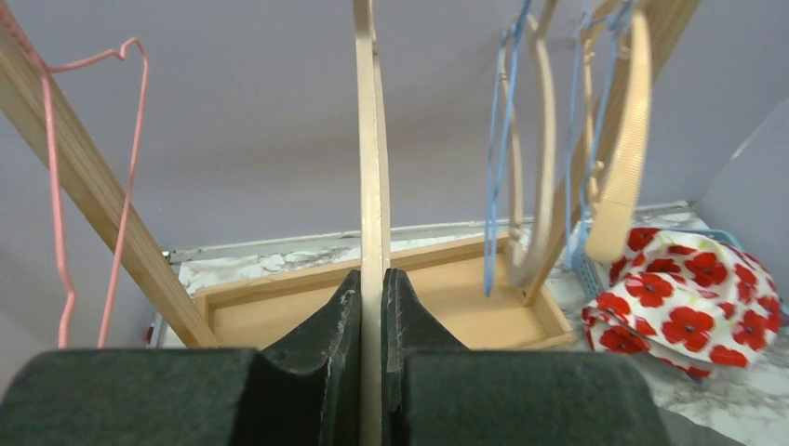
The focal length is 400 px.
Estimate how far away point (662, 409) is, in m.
0.611
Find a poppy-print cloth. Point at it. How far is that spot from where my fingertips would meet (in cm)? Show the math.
Where the fingertips would meet: pixel (378, 278), depth ≈ 14.9 cm
Poppy-print cloth: pixel (688, 297), depth ≈ 57.6 cm
Ahead = object depth − fingertip depth = 57.6 − 14.9 = 42.7 cm
Right of the fingertips ≈ 42.8 cm
Down from the fingertips ≈ 8.3 cm
Total distance = √(ahead² + right² + down²) = √(42.7² + 42.8² + 8.3²) = 61.0 cm
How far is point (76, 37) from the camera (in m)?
0.484
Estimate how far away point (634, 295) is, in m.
0.606
